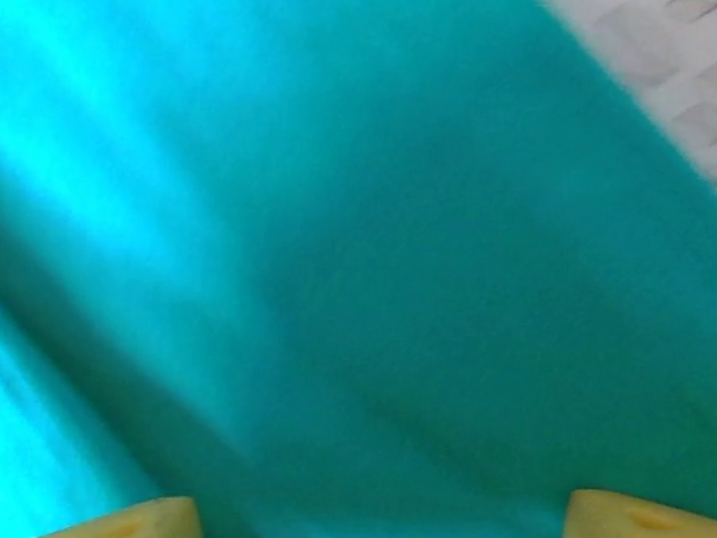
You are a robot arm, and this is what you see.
Give me the side offset to the teal cloth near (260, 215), measured from the fingertips. (in centimetres) Just the number. Use signs: + is right.
-1.9
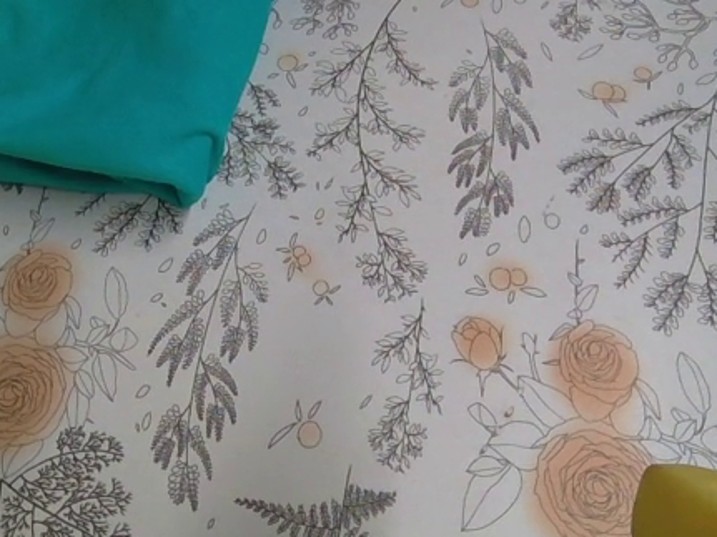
Give me the side offset to the teal cloth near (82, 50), measured from the fingertips. (in centimetres) Just the number. Positive means right.
-8.7
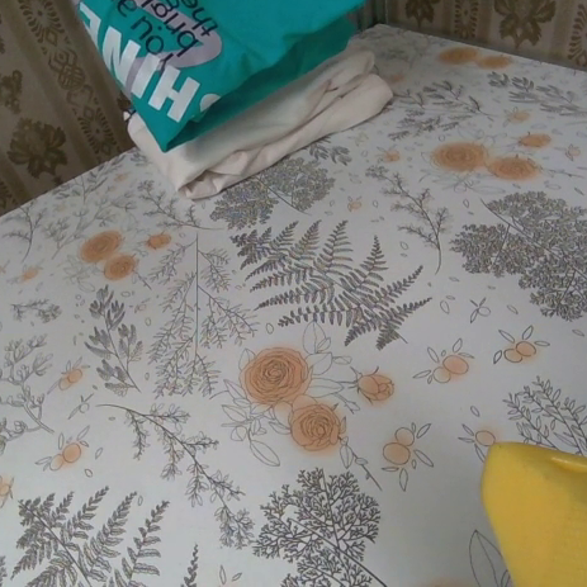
Give me the side offset to the teal t-shirt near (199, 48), measured from the fingertips. (in centimetres) Just the number. Use signs: + is right.
-2.1
